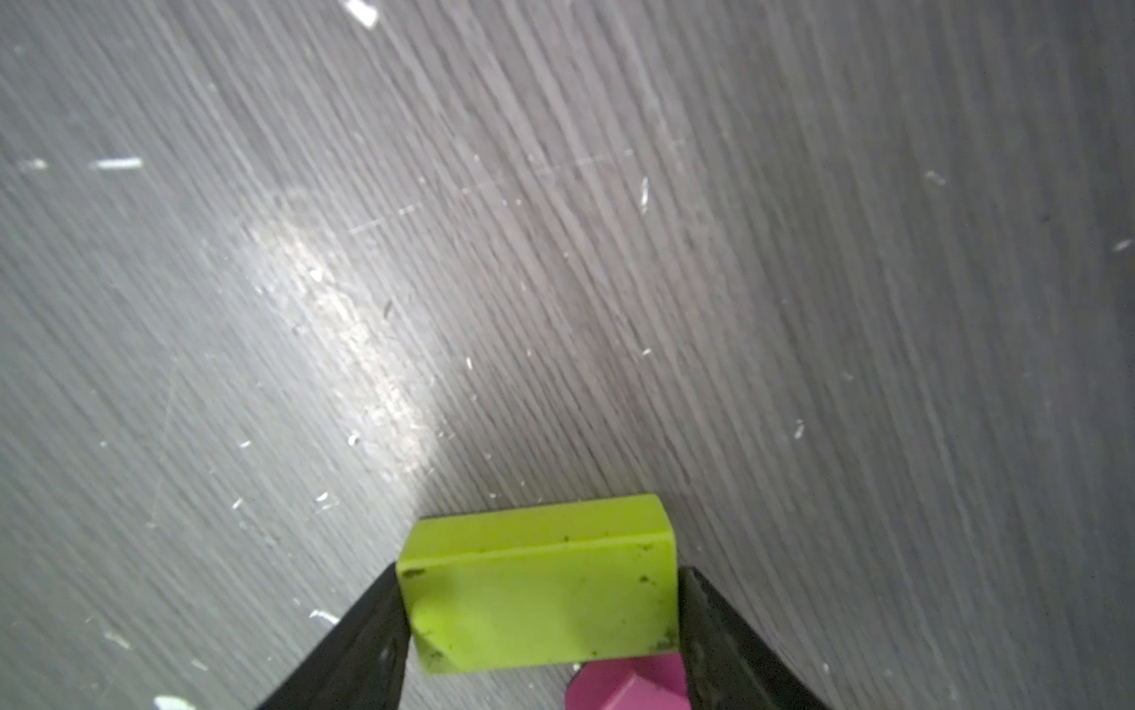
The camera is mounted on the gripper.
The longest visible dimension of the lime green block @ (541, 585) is 0.06 m.
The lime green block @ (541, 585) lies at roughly 0.08 m from the camera.
